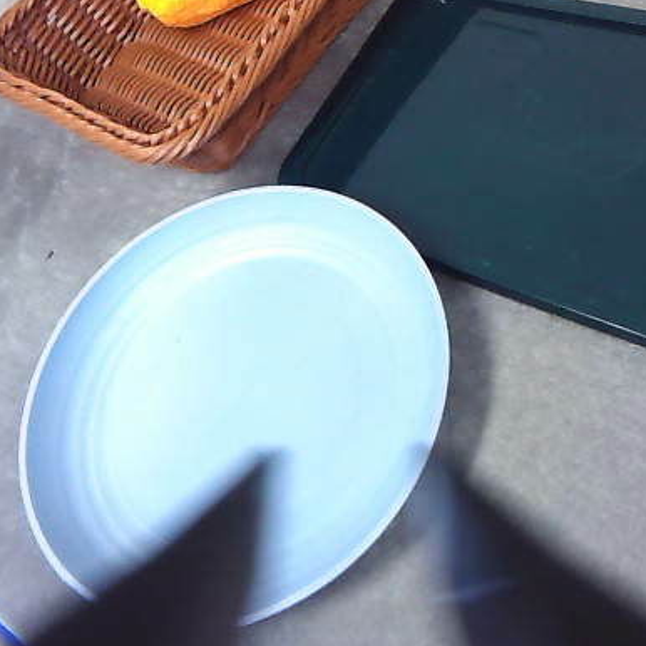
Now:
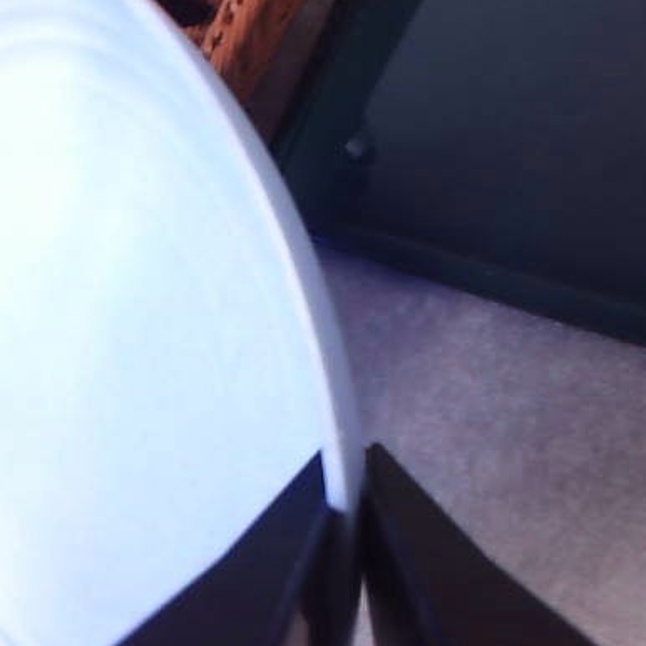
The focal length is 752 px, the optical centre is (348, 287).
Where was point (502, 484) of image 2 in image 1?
[479, 447]
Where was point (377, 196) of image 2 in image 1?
[392, 193]
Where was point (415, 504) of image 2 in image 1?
on the gripper
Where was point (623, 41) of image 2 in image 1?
[623, 89]
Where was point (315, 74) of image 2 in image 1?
[347, 88]
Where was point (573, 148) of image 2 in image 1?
[572, 170]
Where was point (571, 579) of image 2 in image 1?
[534, 533]
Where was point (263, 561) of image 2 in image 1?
on the gripper
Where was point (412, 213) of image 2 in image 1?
[422, 210]
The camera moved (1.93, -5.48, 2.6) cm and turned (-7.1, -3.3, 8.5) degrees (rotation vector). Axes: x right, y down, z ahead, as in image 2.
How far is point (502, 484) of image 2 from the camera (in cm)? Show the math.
In image 1: (479, 447)
Lens distortion: small
Corrected for the turn = (479, 447) rotated by (7.1, 3.3, -8.5) degrees = (537, 329)
Parallax in y = 329 - 484 = -155 px
Pixels from centre = 329 - 287 = 42 px
Depth = (focal length * move down - pixels from centre * move ahead) / parallax = (752 * (-5.48) - 42 * 2.6) / (-155) = (-4120.96 - 109.2) / (-155) = -4230.16 / (-155) = 27.3 cm
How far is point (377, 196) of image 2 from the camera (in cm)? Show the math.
In image 1: (392, 193)
Lens distortion: small
Corrected for the turn = (392, 193) rotated by (7.1, 3.3, -8.5) degrees = (415, 87)
Parallax in y = 87 - 196 = -109 px
Pixels from centre = 87 - 287 = -200 px
Depth = (focal length * move down - pixels from centre * move ahead) / parallax = (752 * (-5.48) - (-200) * 2.6) / (-109) = (-4120.96 - (-520)) / (-109) = -3600.96 / (-109) = 33.0 cm
